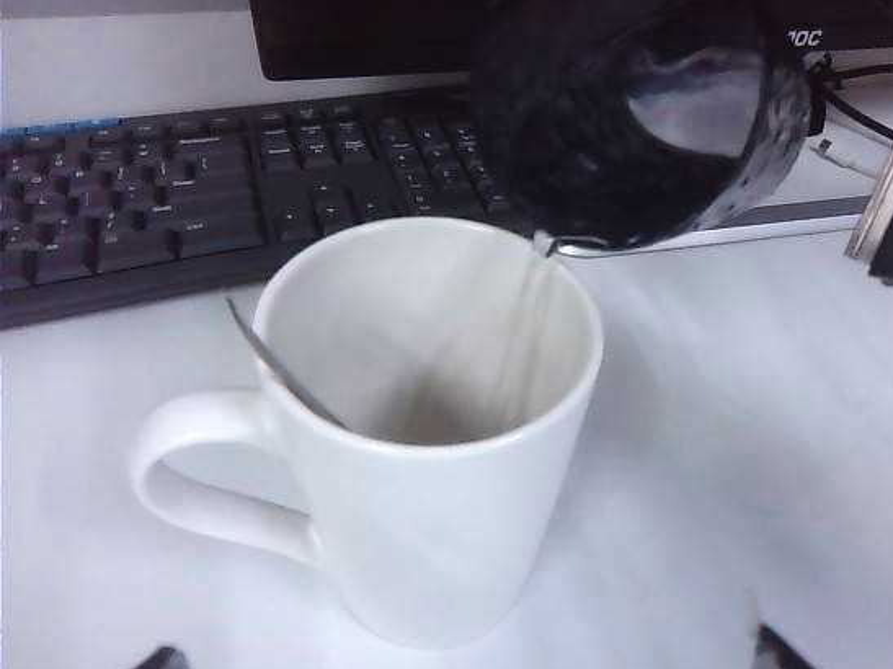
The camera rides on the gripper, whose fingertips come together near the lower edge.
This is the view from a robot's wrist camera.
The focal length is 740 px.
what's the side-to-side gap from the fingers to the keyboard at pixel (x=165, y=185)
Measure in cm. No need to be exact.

17 left

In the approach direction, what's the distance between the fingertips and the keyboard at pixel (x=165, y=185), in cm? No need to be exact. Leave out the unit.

29

